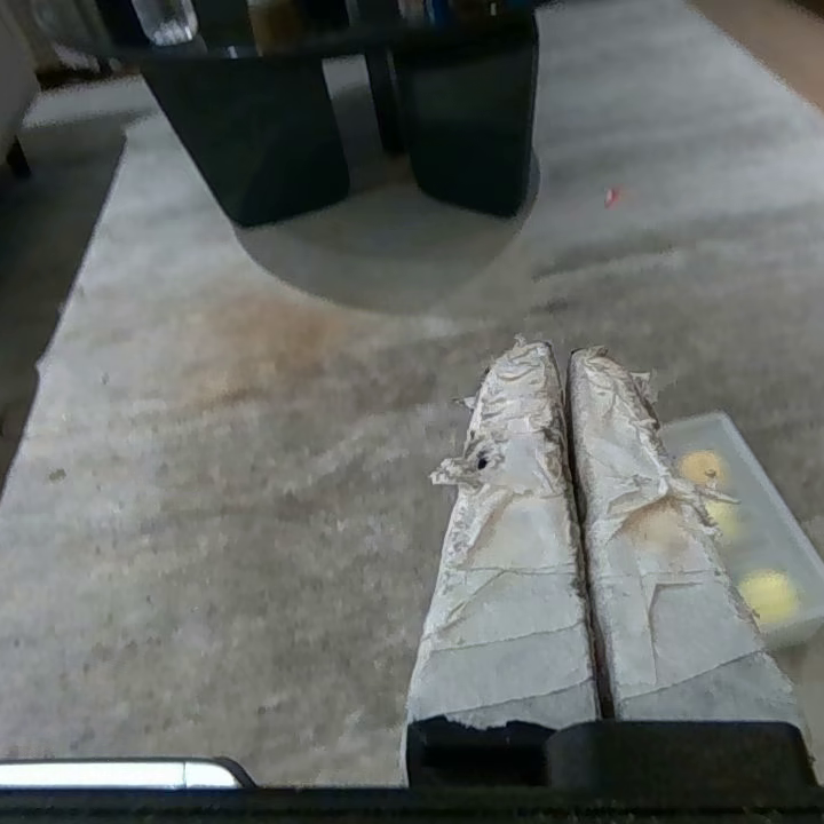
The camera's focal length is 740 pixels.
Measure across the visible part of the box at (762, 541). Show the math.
Physical span ~ 27.5 cm
Opposite edges: (694, 416), (813, 634)
Span in the image = sqrt((813 - 694)**2 + (634 - 416)**2) = 248 px
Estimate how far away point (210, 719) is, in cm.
75.2
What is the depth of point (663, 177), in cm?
142.7
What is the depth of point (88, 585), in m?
0.881
